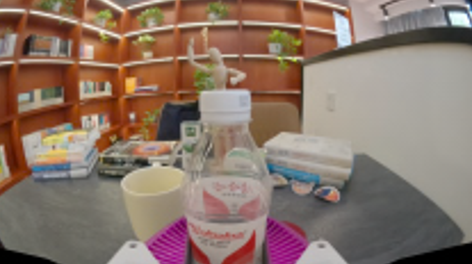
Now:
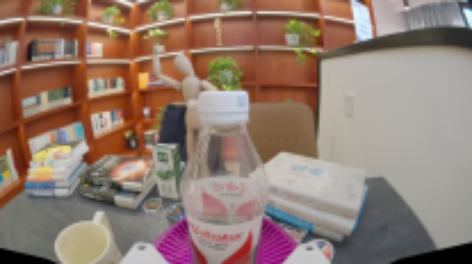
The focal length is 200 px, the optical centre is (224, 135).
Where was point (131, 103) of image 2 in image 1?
[117, 107]
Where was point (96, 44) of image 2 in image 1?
[88, 46]
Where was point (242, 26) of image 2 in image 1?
[228, 35]
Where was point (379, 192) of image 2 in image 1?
[364, 162]
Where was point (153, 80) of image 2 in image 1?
[141, 85]
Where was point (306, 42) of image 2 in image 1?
[288, 51]
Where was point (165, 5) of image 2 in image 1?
[155, 12]
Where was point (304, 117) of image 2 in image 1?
[290, 114]
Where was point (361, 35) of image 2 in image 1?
[342, 42]
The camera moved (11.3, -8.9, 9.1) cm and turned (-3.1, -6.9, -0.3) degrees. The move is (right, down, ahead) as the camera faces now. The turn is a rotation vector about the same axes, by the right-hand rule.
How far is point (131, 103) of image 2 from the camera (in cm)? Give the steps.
Match in image 1: (117, 107)
Lens distortion: too large to triangulate
Depth ≈ 257.3 cm
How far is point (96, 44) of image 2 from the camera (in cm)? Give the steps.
Match in image 1: (88, 46)
Lens distortion: too large to triangulate
Depth ≈ 174.5 cm
